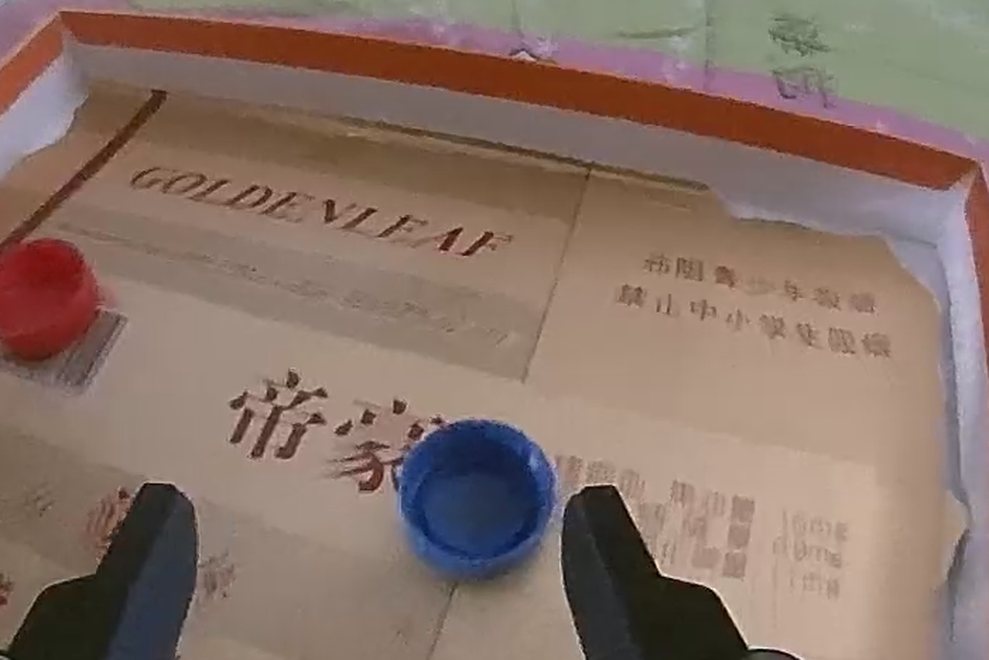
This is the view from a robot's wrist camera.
The blue bottle cap at x=475, y=498 is where the red bottle cap at x=37, y=296 has to end up. Which way does it move, left or right? -> right
Is the width of the blue bottle cap at x=475, y=498 under 2 inches? Write 1 for yes and 0 for no. -> 1
Compared to the shallow orange-rimmed box at x=543, y=81, does the red bottle cap at x=37, y=296 lie to the left or the right in this wrist-camera image? -> left
Which way, up or down in the image, would the red bottle cap at x=37, y=296 have to slide to end up at the blue bottle cap at x=475, y=498? -> down
Looking at the frame, which way is the red bottle cap at x=37, y=296 from the shallow orange-rimmed box at x=543, y=81, up or down? -> down
